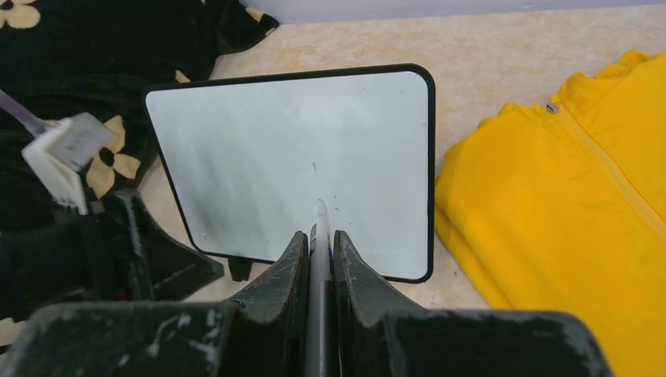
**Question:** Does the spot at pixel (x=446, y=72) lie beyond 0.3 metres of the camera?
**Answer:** Yes

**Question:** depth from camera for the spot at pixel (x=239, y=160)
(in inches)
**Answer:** It's roughly 14.0 inches from the lens.

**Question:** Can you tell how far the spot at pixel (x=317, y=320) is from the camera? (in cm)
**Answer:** The spot at pixel (x=317, y=320) sits about 8.3 centimetres away.

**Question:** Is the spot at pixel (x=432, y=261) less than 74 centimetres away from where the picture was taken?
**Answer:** Yes

